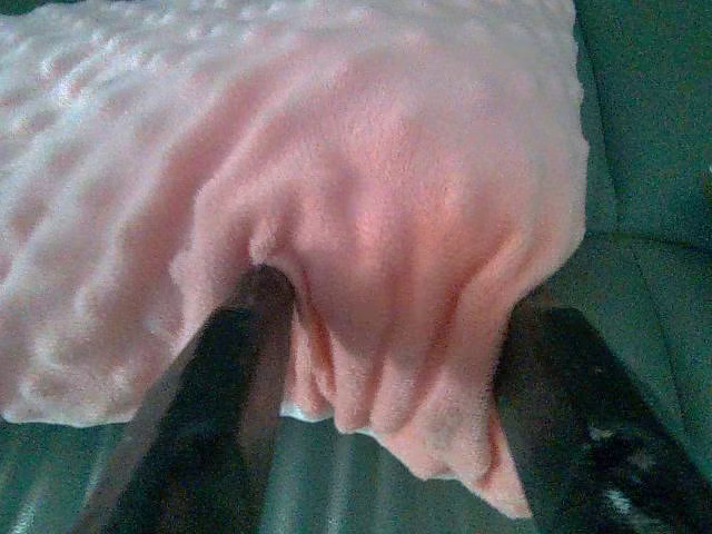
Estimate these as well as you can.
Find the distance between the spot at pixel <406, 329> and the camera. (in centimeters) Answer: 9.2 cm from the camera.
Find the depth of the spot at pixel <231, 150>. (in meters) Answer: Around 0.102 m.
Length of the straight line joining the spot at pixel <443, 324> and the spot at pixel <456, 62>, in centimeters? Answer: About 5.9 cm apart.
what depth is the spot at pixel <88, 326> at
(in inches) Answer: 4.0 in, roughly.
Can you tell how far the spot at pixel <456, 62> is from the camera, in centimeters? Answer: That's 10.2 cm.
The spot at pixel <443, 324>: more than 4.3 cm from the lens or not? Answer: Yes.
